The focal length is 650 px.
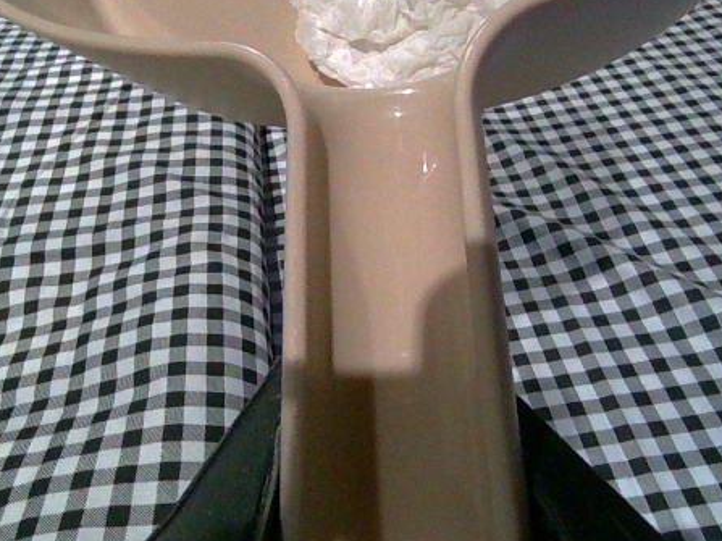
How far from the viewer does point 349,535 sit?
8.1cm

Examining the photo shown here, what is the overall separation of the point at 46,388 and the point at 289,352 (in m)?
0.34

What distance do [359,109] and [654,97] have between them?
1.988ft

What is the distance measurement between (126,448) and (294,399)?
279 millimetres

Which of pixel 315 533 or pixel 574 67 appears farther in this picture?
pixel 574 67

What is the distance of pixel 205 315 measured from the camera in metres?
0.38

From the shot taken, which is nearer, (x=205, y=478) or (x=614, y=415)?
(x=205, y=478)

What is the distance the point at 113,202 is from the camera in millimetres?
462

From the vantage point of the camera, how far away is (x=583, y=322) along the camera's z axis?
455mm

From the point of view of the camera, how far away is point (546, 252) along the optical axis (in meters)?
0.50

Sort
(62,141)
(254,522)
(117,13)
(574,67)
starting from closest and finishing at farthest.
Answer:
(254,522), (574,67), (117,13), (62,141)

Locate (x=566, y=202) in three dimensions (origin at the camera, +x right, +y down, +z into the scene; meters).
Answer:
(0.167, -0.056, 0.535)

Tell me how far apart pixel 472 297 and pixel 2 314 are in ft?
1.35

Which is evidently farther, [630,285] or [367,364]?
[630,285]

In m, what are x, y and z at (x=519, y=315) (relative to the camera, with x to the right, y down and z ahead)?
(0.111, 0.031, 0.464)

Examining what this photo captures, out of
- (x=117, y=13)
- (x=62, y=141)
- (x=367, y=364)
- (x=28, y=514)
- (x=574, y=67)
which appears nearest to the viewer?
(x=367, y=364)

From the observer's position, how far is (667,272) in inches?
18.57

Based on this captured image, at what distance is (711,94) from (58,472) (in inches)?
24.79

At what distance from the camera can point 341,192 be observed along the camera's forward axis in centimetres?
10.1

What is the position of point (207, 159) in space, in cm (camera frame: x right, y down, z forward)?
(-12.0, -8.7, 49.6)

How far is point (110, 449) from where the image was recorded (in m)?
0.32

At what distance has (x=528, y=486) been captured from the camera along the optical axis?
0.08 m

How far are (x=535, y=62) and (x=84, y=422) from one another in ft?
1.03
